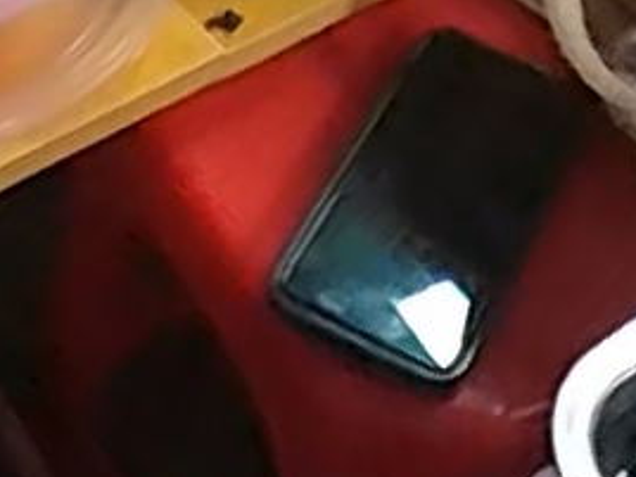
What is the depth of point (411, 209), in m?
0.583
